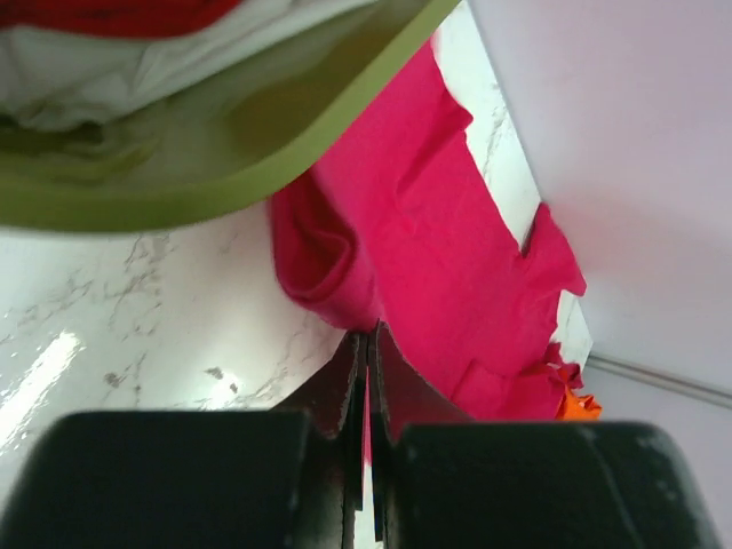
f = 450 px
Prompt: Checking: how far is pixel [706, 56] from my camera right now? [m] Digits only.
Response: 0.36

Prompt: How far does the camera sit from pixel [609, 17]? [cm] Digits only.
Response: 37

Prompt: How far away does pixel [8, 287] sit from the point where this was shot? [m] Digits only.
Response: 0.21

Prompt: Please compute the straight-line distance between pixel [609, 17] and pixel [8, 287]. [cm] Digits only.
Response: 46

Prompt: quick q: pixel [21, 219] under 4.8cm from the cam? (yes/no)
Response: No.

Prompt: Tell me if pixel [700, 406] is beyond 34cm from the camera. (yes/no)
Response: Yes.

